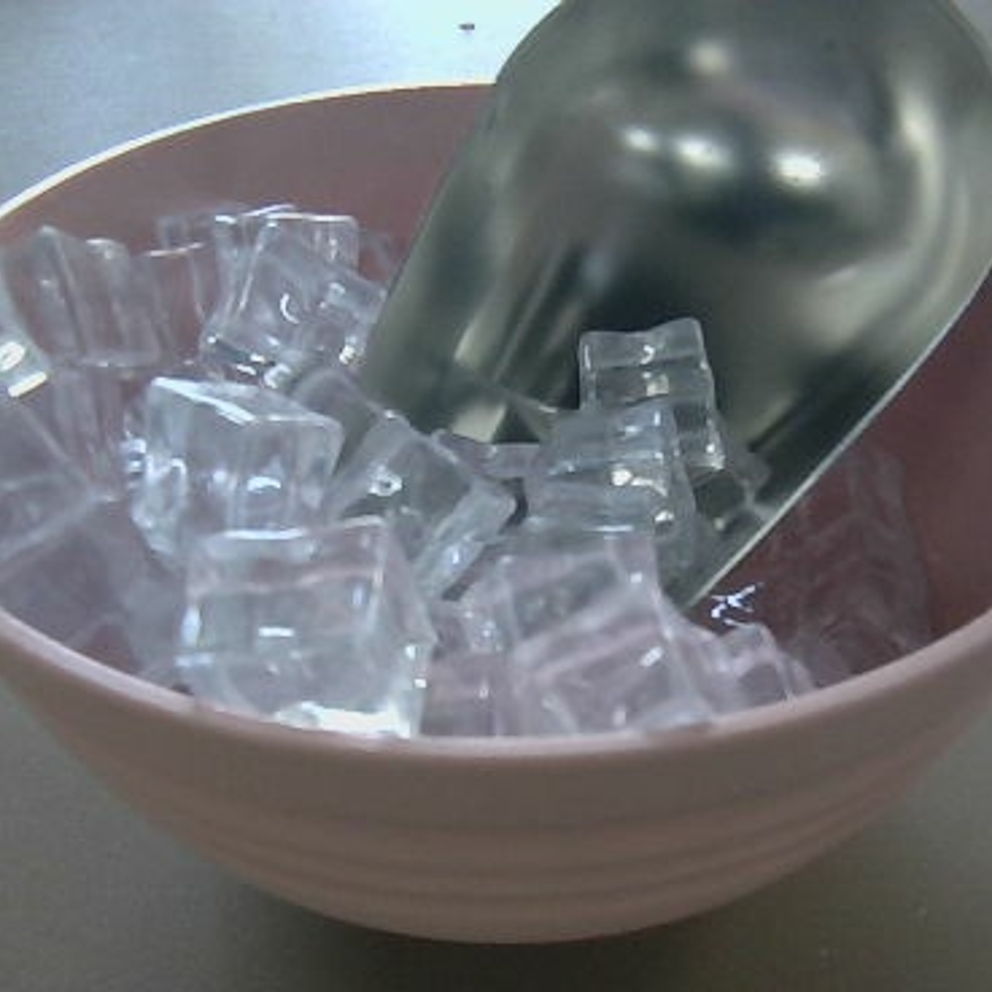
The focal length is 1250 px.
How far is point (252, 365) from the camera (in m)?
0.24
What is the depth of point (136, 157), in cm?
23.1
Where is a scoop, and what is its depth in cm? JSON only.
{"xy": [785, 173], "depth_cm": 21.7}
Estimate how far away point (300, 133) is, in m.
0.25
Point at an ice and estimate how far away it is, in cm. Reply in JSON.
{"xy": [305, 626], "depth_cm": 17.0}
